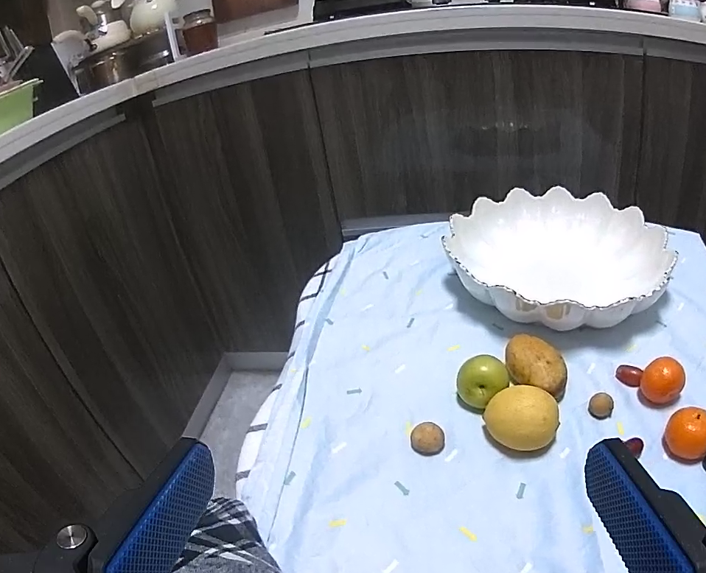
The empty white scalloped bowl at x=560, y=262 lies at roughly 0.55 m from the camera.
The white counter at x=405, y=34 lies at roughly 0.66 m from the camera.
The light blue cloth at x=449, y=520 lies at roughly 0.30 m from the camera.
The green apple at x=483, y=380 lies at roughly 0.37 m from the camera.
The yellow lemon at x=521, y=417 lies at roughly 0.32 m from the camera.
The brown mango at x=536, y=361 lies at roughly 0.38 m from the camera.
